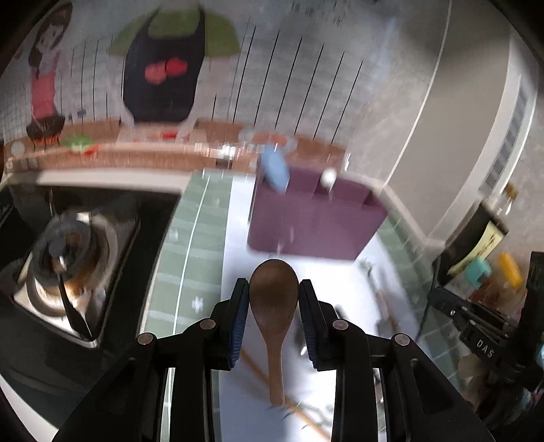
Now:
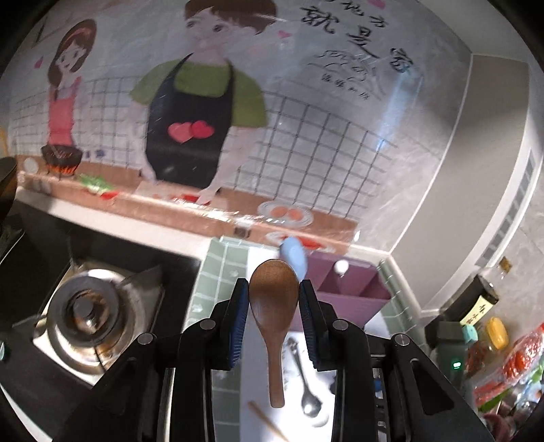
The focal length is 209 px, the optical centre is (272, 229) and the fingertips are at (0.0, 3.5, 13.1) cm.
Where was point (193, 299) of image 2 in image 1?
[170, 227]
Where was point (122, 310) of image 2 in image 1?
[95, 244]
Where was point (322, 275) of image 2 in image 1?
[309, 191]
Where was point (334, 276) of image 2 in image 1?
[321, 190]
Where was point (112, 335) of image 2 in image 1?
[83, 269]
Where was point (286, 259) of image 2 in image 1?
[265, 172]
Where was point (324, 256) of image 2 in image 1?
[308, 168]
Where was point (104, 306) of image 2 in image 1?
[78, 243]
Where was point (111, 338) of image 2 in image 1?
[82, 273]
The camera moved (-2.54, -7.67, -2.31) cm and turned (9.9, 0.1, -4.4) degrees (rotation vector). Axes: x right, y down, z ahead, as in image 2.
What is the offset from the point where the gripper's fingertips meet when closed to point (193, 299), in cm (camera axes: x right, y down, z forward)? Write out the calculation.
Same point in image 1: (170, 227)
Lens distortion: too large to triangulate
Depth by eye ≈ 29.9 cm
Right of the camera ≈ -12.4 cm
Down from the camera ≈ 10.9 cm
Offset = (right, down, depth) - fingertips = (-12.4, 10.9, 29.9) - (0.0, 3.5, 13.1) = (-12.4, 7.4, 16.8) cm
Between the fingers? no
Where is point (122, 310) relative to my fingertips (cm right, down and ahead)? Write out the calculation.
Same point in image 1: (95, 244)
Lens distortion: too large to triangulate
Depth by eye ≈ 22.7 cm
Right of the camera ≈ -21.7 cm
Down from the camera ≈ 11.6 cm
Offset = (right, down, depth) - fingertips = (-21.7, 11.6, 22.7) - (0.0, 3.5, 13.1) = (-21.7, 8.1, 9.6) cm
Between the fingers? no
